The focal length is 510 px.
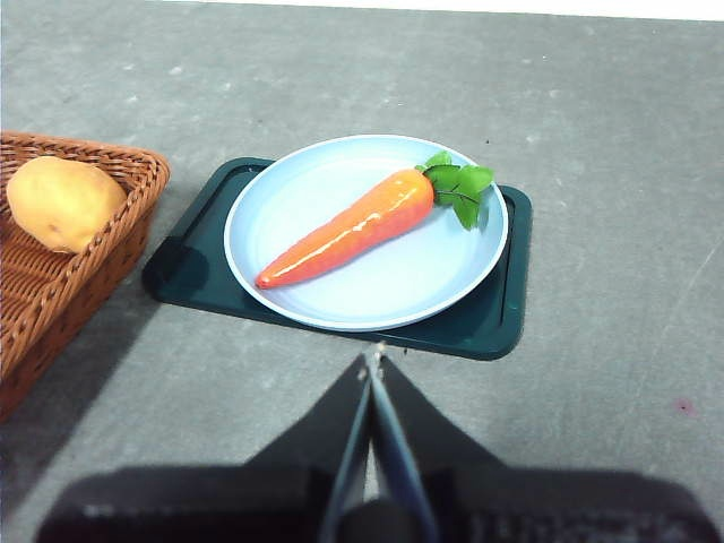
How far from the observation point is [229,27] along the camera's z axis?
65.1cm

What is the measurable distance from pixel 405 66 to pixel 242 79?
0.178 metres

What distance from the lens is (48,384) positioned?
0.313 meters

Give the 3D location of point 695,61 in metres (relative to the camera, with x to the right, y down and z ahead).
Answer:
(0.336, -0.216, 0.529)

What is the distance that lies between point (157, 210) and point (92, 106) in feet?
0.683

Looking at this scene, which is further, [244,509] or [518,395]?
[518,395]

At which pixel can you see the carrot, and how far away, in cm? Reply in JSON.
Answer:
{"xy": [352, 226], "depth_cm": 34.1}

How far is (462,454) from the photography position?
8.2 centimetres

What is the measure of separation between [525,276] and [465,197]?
0.068m

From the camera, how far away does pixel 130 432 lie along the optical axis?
29.0cm

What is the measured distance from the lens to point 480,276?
31.3cm

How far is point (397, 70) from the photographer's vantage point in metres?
0.553

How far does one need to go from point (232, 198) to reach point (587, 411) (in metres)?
0.301

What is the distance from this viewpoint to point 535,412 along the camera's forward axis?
0.285 meters

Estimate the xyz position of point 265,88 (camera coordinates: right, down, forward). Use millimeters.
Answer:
(-112, -193, 544)

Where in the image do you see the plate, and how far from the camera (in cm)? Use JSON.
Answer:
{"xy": [341, 296], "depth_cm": 33.5}

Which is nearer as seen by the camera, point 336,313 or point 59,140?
point 336,313

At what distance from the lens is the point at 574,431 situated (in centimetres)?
27.6

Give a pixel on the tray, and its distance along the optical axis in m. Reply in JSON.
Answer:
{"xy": [498, 324], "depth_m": 0.317}

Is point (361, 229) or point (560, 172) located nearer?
point (361, 229)
